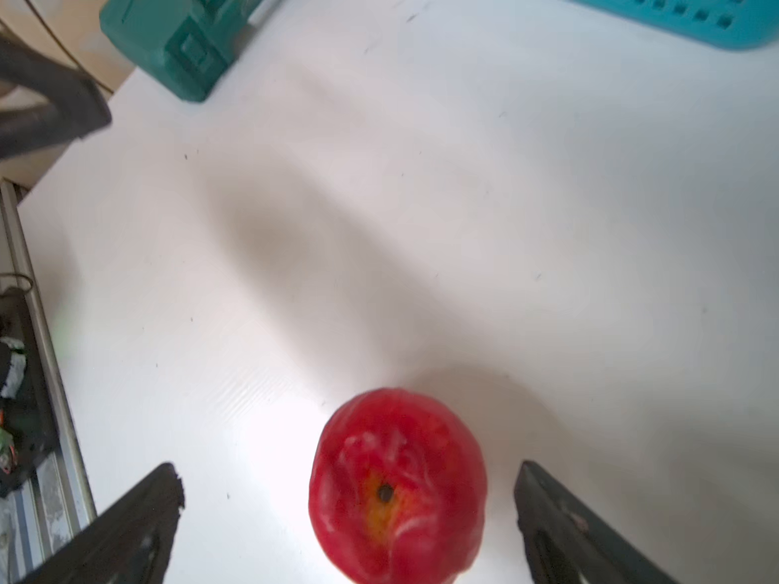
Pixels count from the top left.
(1) How far is the bare apple at (399, 497) from the end of the gripper fingers?
Solution: 3.7 centimeters.
